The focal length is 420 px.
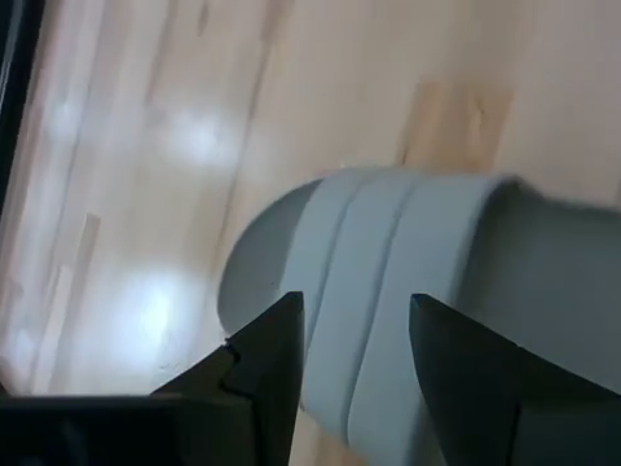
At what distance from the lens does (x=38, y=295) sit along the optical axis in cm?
39.0

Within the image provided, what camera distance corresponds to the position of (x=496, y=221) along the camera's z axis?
12.0cm

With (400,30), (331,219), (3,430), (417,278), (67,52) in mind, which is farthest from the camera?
(67,52)

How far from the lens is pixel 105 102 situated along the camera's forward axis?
34.4cm

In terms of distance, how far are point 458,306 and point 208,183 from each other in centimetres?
19.0

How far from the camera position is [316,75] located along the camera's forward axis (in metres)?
0.222

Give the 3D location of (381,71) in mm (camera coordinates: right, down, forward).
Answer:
(34, -77, 200)

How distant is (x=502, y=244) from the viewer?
0.124 m

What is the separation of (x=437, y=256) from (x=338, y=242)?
3.9 cm

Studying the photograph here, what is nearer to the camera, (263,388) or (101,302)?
(263,388)

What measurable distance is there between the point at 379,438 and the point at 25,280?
1.359ft

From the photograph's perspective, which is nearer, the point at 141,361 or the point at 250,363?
the point at 250,363

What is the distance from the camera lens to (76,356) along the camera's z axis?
343 millimetres

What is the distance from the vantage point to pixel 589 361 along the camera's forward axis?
125mm

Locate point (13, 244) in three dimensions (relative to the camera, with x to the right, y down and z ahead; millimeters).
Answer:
(-302, 11, 429)

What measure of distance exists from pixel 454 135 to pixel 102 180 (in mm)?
278

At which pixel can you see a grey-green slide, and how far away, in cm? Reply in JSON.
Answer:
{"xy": [403, 259], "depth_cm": 12.3}

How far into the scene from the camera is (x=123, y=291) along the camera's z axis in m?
0.310
